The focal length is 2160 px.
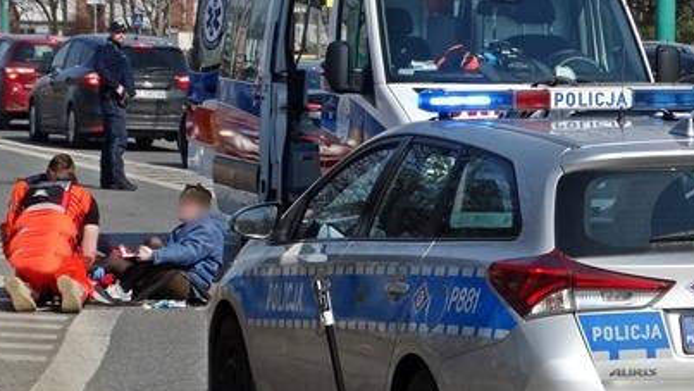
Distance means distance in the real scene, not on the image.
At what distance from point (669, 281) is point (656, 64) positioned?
8.63m

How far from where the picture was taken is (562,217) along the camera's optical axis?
7.56 m

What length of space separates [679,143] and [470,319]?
100 centimetres

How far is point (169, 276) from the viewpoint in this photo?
1647 centimetres

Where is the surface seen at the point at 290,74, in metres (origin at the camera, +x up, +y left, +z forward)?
(0.94, 0.44, 16.90)

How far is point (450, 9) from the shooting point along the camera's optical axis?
48.8 feet

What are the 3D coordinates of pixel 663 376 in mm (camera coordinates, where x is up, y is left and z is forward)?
(-617, -1080, 7323)

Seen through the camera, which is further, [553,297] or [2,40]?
[2,40]

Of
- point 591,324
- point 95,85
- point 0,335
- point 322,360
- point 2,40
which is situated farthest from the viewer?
point 2,40

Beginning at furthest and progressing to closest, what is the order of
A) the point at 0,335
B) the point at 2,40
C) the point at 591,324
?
the point at 2,40, the point at 0,335, the point at 591,324

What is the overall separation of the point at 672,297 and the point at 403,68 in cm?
723

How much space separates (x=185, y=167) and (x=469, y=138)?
76.6 feet

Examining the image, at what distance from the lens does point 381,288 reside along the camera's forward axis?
8.38 m

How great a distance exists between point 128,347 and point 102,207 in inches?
406

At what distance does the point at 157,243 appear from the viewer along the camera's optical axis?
16.7m

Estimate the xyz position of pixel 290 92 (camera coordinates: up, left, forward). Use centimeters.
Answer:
(80, 44, 1682)

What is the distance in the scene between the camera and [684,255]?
24.4ft

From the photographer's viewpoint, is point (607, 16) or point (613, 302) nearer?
point (613, 302)

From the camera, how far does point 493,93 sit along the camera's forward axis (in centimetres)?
1143

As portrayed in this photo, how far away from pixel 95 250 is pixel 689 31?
29.0m

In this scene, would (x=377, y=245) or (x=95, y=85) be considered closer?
(x=377, y=245)

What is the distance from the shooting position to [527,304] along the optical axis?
7.42m

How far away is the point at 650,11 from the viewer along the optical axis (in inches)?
1816
